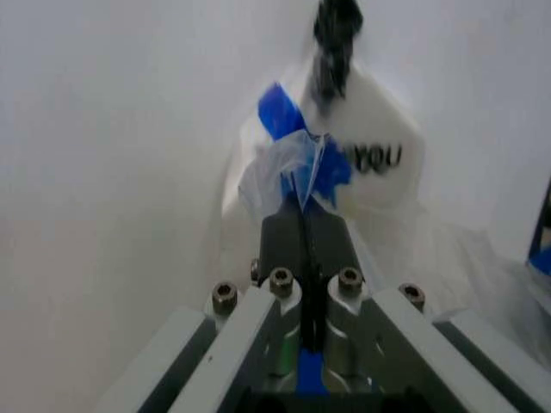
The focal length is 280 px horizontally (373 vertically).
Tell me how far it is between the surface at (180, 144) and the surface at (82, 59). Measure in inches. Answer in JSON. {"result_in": 6.0}
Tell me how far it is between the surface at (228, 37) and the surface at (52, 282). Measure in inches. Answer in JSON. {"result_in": 15.9}
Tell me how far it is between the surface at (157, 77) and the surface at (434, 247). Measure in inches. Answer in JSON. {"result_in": 21.9}
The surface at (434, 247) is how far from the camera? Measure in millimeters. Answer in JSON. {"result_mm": 566}
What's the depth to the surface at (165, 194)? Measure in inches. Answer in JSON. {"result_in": 17.5}
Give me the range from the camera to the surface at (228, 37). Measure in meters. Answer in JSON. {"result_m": 0.405}
